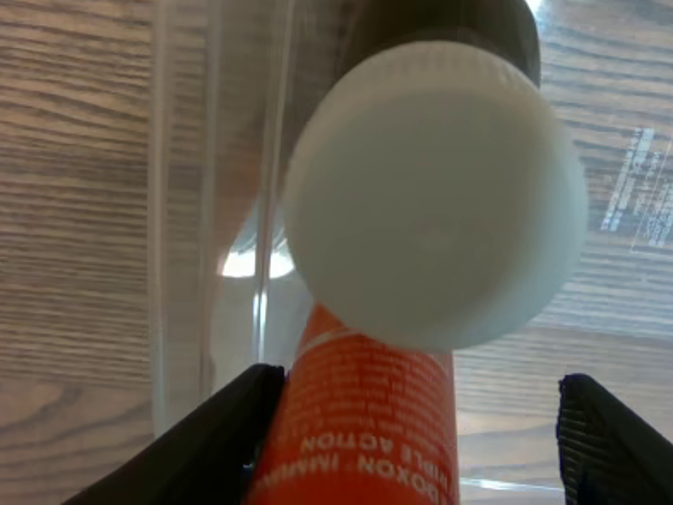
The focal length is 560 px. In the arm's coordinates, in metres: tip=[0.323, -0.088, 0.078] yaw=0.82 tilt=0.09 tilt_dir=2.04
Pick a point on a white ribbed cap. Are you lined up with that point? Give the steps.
White ribbed cap: pixel (437, 196)
Spot straight below the gripper: (407, 205)
Error right in the image ≈ 0.002 m
Error up in the image ≈ 0.047 m
Image right, in the arm's axes = (cos(yaw), sin(yaw)) = (cos(0.82), sin(0.82)) = (0.682, 0.731)
Image up, in the arm's axes = (-sin(yaw), cos(yaw)) = (-0.731, 0.682)
Move = error right * image right + error up * image up = 0.002 * (0.682, 0.731) + 0.047 * (-0.731, 0.682) = (-0.033, 0.034) m
New position = tip + move = (0.323, -0.088) + (-0.033, 0.034) = (0.290, -0.054) m
Distance to move = sqrt((-0.033)^2 + 0.034^2) = 0.047 m
Lined up (within 0.02 m)? 0.047 >= 0.02, so no
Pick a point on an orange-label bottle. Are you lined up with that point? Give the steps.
Orange-label bottle: pixel (360, 447)
Spot straight below the gripper: (407, 205)
Error right in the image ≈ -0.007 m
Error up in the image ≈ 0.012 m, after correcting for the viewing angle (in raw pixels, the point is below the landing spot)
Image right, in the arm's axes = (cos(yaw), sin(yaw)) = (cos(0.82), sin(0.82)) = (0.682, 0.731)
Image up, in the arm's axes = (-sin(yaw), cos(yaw)) = (-0.731, 0.682)
Move = error right * image right + error up * image up = -0.007 * (0.682, 0.731) + 0.012 * (-0.731, 0.682) = (-0.014, 0.003) m
New position = tip + move = (0.323, -0.088) + (-0.014, 0.003) = (0.309, -0.085) m
Distance to move = sqrt((-0.014)^2 + 0.003^2) = 0.014 m
Lined up (within 0.02 m)? 0.014 < 0.02, so yes
